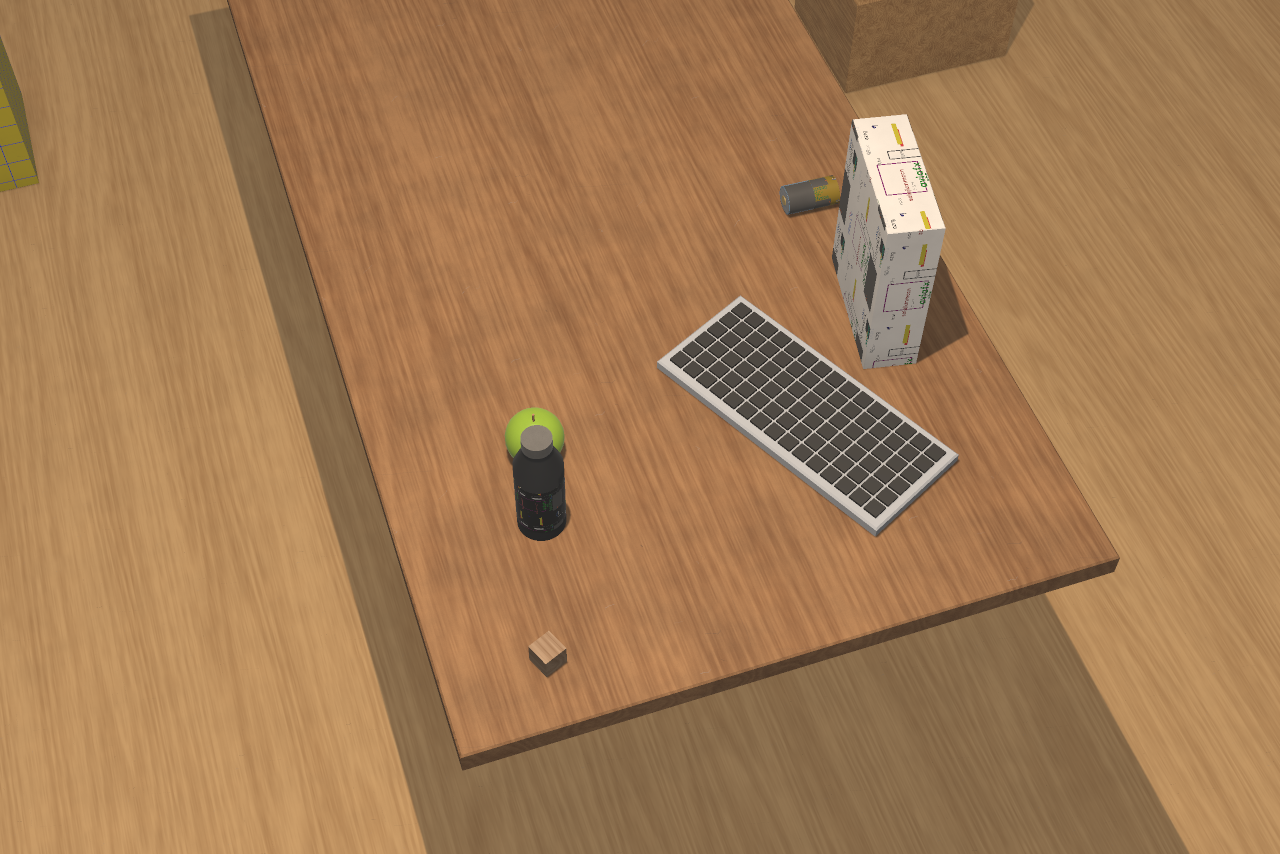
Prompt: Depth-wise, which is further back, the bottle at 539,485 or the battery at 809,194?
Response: The battery.

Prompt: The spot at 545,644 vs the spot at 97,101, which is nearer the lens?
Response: The spot at 545,644.

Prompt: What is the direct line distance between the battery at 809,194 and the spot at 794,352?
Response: 0.22 m.

